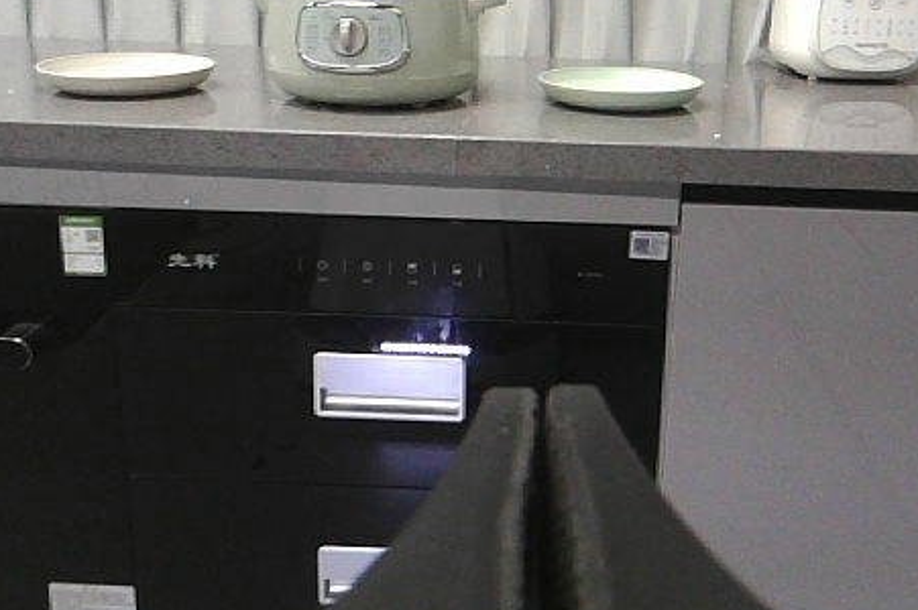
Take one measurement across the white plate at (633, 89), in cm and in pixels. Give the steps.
Real size ~ 17.7 cm
Opposite edges: (544, 89), (699, 89)
Apparent size = 699 - 544 = 155 px
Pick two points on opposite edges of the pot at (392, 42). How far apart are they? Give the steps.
Real size ~ 23.8 cm
Opposite edges: (263, 38), (477, 46)
Apparent size = sqrt((477 - 263)**2 + (46 - 38)**2) = 214 px
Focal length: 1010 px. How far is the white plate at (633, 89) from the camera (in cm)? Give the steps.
Depth = focal length * real size / apparent size = 1010 * 17.7 / 155 = 115.3 cm
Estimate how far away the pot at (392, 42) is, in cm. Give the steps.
Depth = focal length * real size / apparent size = 1010 * 23.8 / 214 = 112.3 cm
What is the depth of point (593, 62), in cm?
159.6
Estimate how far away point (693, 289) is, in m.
1.045
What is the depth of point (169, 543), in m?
1.157
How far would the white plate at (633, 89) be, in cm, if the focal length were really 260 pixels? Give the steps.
Depth = focal length * real size / apparent size = 260 * 17.7 / 155 = 29.7 cm
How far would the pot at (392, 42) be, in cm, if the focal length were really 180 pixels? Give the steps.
Depth = focal length * real size / apparent size = 180 * 23.8 / 214 = 20.0 cm
